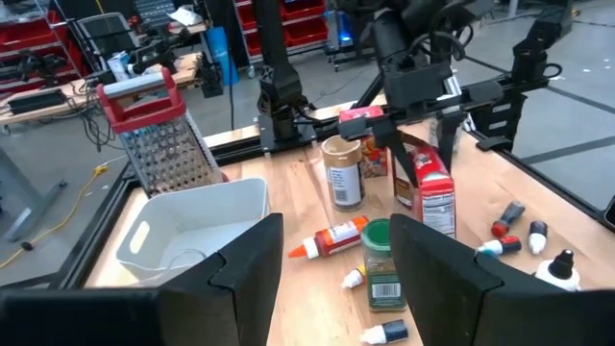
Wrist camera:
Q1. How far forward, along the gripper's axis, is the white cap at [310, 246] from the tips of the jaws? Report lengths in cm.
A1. 26.7

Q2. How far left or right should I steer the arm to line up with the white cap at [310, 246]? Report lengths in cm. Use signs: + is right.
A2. -1.0

